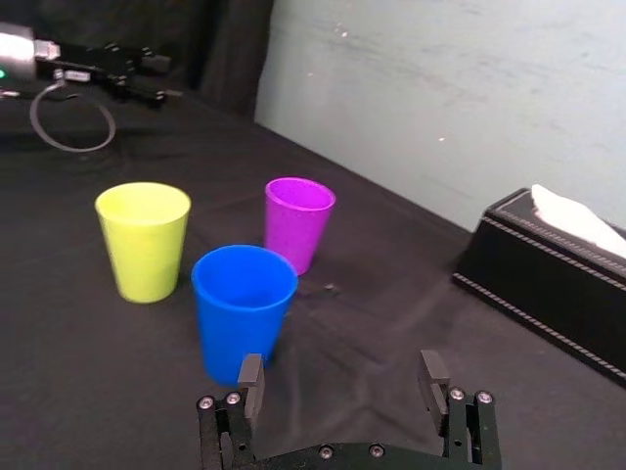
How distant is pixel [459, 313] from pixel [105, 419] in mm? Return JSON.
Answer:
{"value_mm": 316}
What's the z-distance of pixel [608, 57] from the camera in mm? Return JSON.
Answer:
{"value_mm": 592}
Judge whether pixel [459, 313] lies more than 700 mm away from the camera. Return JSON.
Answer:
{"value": false}
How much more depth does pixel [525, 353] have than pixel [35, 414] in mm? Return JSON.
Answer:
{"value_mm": 134}
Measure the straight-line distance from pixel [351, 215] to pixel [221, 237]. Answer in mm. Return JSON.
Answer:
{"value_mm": 185}
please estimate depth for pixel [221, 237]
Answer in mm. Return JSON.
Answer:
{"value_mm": 416}
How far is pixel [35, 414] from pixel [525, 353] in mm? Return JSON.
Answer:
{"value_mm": 384}
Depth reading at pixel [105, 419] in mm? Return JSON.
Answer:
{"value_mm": 229}
